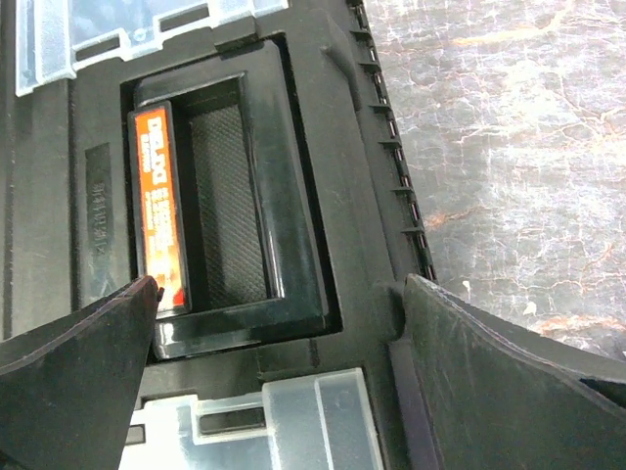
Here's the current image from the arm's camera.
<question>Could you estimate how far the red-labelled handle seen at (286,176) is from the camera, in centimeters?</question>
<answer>about 16.0 centimeters</answer>
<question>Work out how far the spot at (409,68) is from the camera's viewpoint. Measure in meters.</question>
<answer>about 0.388 meters</answer>
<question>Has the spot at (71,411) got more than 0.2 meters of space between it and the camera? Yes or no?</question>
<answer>no</answer>
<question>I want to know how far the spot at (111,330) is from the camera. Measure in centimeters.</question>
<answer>about 10.6 centimeters</answer>
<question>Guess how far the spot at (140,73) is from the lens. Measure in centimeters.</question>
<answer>about 18.4 centimeters</answer>
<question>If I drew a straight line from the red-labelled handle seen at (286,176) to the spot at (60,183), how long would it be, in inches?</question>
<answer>about 4.0 inches</answer>
